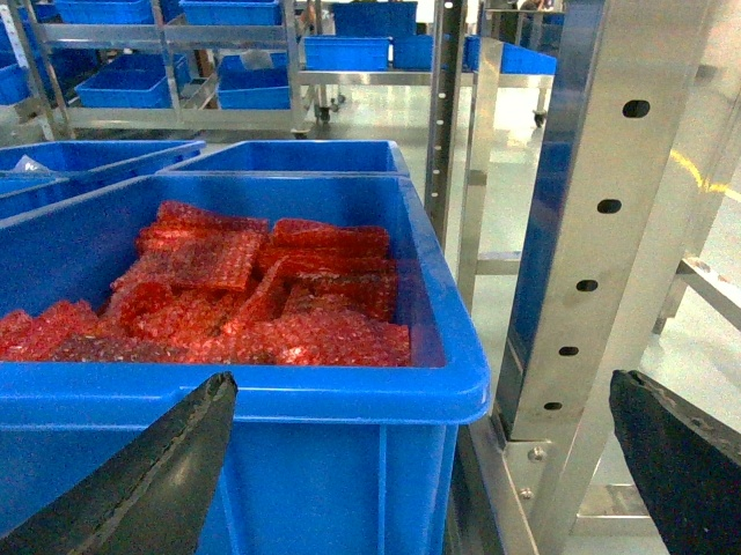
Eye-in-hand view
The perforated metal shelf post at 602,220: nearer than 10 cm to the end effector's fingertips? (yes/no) no
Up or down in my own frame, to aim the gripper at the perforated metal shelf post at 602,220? down
